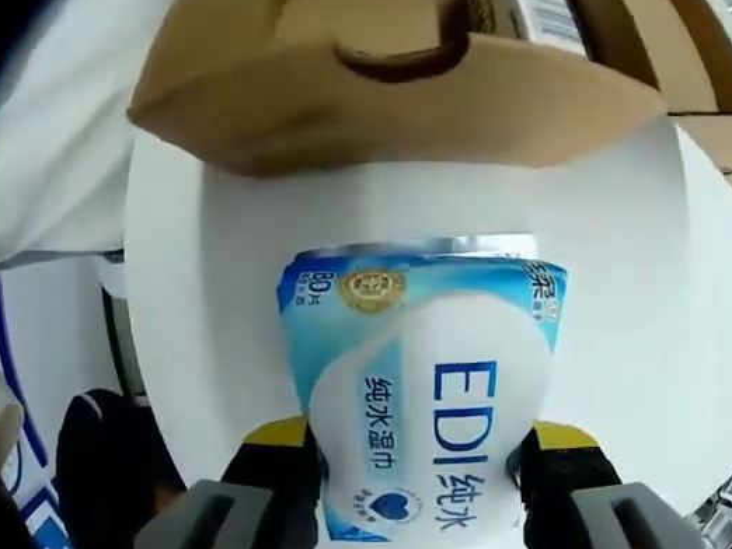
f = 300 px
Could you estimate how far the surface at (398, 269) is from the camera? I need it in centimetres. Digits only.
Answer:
8.0
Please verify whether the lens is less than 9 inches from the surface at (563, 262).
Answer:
yes
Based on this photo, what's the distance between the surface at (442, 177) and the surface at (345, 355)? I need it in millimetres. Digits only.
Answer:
101
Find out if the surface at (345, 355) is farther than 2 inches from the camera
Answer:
yes
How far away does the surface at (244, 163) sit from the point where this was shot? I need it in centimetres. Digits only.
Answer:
11.5
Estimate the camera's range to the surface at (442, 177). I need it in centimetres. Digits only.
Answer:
13.5
